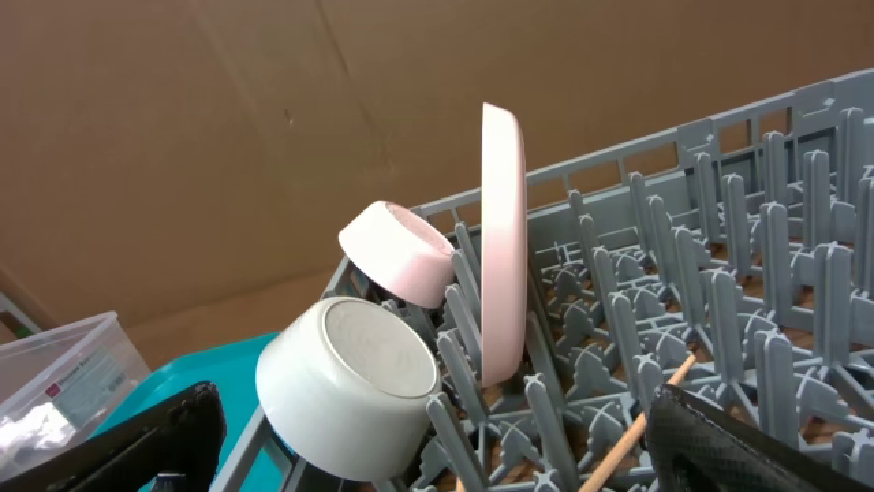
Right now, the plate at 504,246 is 0.127 m from the gripper tips.
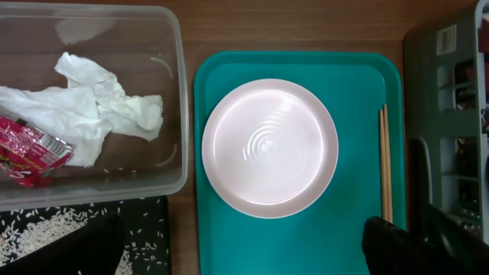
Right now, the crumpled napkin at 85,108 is 0.288 m from the gripper tips.
